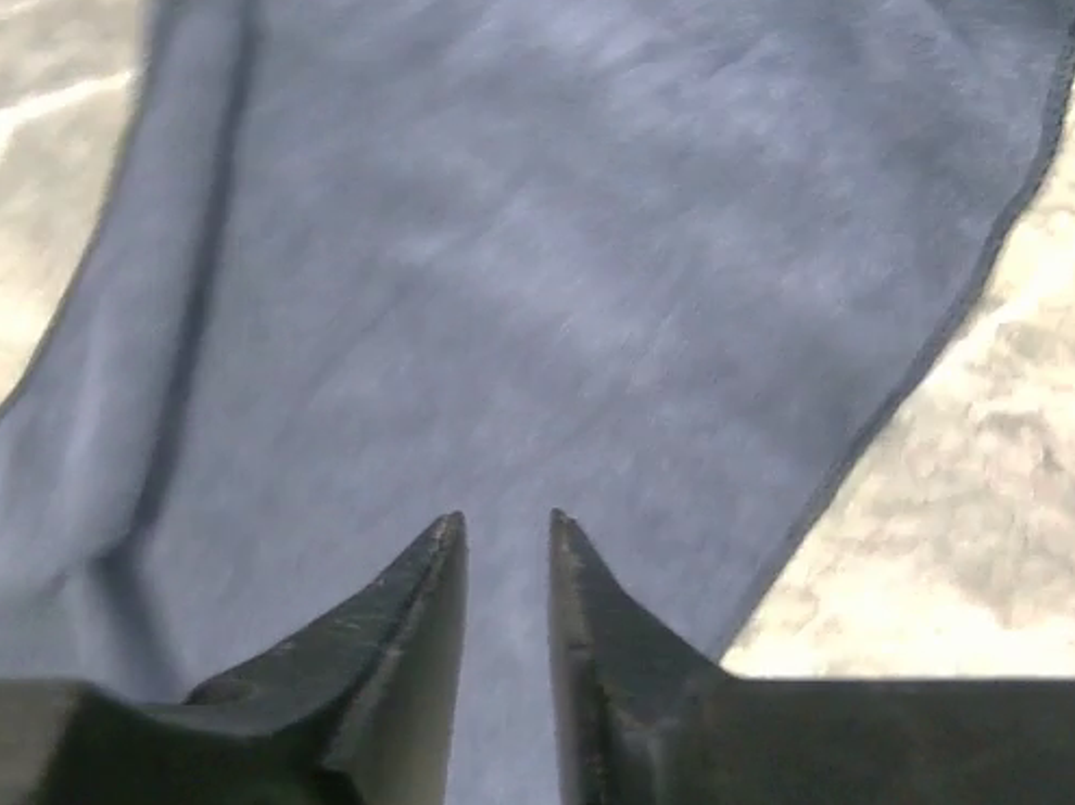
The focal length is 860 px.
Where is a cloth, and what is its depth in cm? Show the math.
Position in the image: (509, 218)
Endpoints: (138, 109), (846, 469)
Size in the image = √((846 − 138)² + (469 − 109)²) = 794 px
Actual size ≈ 23.8 cm
Distance = focal length × actual size ÷ size in the image = 860 × 23.8 ÷ 794 = 25.8 cm
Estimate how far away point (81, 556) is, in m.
0.296
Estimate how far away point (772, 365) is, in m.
0.236
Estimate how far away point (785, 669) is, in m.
0.251
